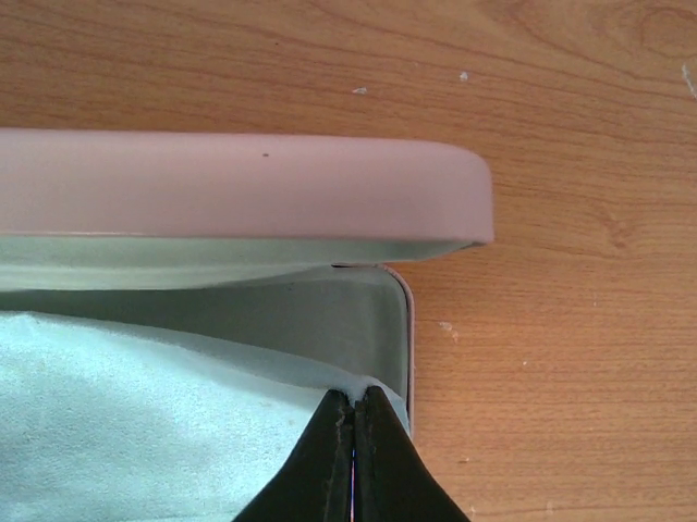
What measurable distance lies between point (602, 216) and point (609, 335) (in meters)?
0.04

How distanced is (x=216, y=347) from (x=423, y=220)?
9.3 centimetres

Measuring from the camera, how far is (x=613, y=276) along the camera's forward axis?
0.15 metres

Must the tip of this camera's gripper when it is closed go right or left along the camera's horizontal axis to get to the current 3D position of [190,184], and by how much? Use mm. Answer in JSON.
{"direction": "left", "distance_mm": 22}

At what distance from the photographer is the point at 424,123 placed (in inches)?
5.61

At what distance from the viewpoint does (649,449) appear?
0.507 ft

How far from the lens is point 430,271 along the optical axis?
14.4 centimetres

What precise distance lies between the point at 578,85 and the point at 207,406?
0.16 meters

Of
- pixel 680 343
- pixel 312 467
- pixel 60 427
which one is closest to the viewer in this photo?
pixel 312 467

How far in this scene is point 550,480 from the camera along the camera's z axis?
5.95 inches

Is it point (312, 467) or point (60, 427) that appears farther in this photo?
point (60, 427)

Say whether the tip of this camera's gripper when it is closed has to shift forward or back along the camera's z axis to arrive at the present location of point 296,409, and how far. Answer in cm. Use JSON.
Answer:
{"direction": "forward", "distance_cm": 3.6}

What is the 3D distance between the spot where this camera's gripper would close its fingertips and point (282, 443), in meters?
0.05

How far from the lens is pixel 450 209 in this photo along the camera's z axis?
61 millimetres

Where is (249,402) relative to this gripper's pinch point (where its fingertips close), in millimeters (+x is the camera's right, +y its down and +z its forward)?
(-32, 12, 35)

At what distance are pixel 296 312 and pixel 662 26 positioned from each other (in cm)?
16.2

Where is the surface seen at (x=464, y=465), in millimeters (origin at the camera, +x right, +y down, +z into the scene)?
(41, 73, 148)

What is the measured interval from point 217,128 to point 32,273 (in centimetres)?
7.0

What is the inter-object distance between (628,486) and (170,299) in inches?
6.87

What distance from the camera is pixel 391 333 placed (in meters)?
0.14

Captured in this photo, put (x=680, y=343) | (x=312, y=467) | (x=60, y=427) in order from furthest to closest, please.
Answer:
(x=680, y=343) → (x=60, y=427) → (x=312, y=467)

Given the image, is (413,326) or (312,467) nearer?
(312,467)

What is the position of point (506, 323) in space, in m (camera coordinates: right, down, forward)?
(0.055, 0.022, 0.148)

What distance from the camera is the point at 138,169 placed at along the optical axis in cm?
5.6

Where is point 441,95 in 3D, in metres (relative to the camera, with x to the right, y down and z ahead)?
(0.031, -0.055, 0.143)

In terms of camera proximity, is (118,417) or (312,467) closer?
(312,467)

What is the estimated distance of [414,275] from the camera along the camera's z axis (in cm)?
14.4
